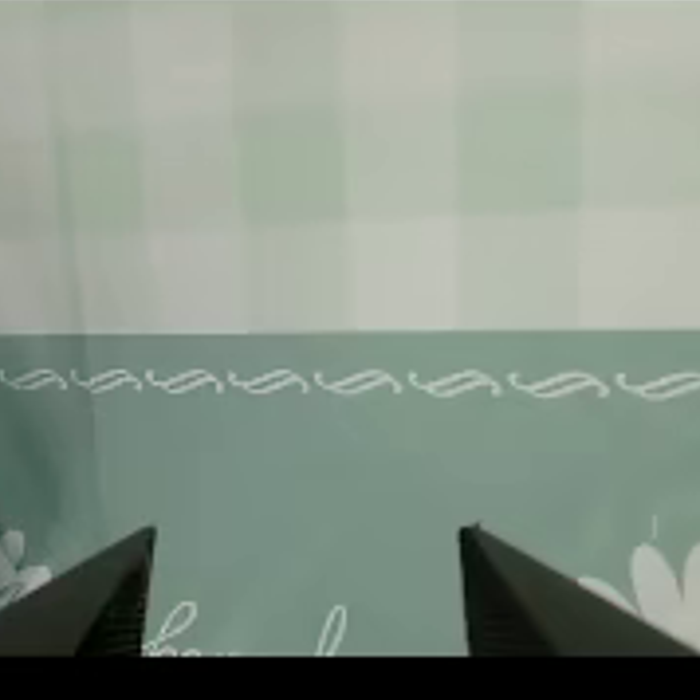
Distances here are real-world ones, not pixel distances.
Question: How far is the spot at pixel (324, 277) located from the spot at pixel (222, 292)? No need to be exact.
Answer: 4 cm

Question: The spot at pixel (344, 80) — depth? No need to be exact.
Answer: 32 cm

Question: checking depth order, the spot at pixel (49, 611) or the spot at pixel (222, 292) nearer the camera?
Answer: the spot at pixel (49, 611)

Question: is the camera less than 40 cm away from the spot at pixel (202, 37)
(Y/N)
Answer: Y

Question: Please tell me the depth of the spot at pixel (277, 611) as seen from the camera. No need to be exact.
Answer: 36 cm

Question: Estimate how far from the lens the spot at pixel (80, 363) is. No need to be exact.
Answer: 36 cm

